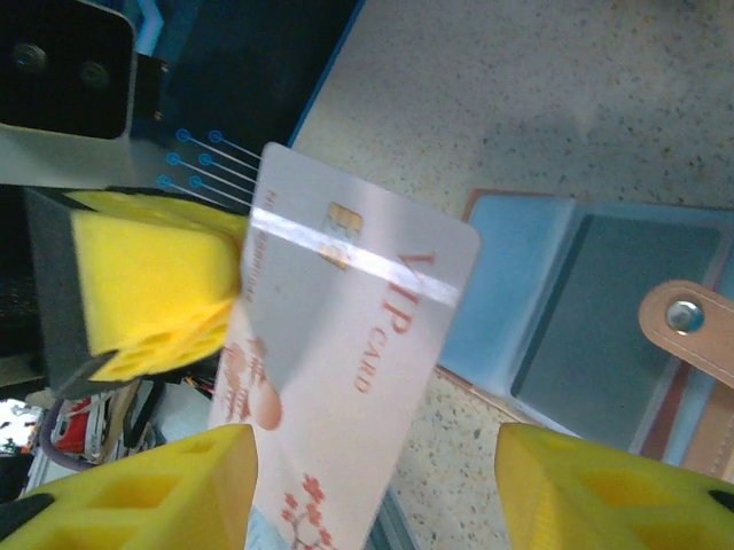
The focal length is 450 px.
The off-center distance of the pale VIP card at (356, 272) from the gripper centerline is 4 mm left.
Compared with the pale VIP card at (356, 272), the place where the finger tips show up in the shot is lower.
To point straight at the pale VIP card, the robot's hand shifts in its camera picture up.
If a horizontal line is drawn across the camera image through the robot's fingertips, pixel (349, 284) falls above it.
